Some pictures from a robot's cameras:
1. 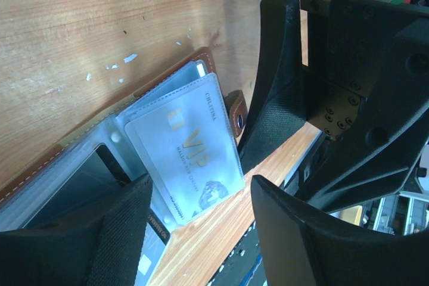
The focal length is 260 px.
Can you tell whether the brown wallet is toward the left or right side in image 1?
Left.

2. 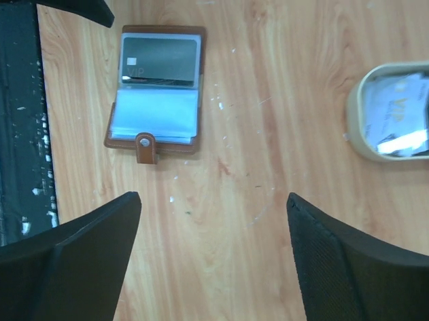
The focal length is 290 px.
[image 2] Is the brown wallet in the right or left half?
Left.

